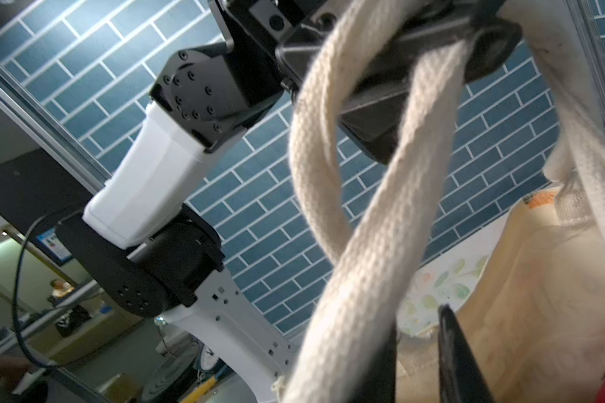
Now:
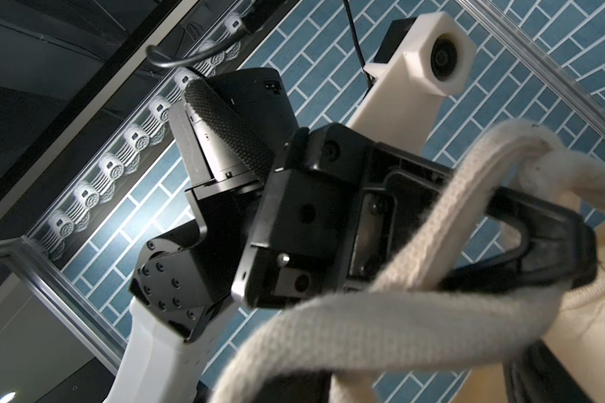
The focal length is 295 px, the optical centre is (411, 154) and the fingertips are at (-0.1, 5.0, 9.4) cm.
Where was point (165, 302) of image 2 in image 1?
[198, 111]
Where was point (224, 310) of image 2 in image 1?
[245, 130]
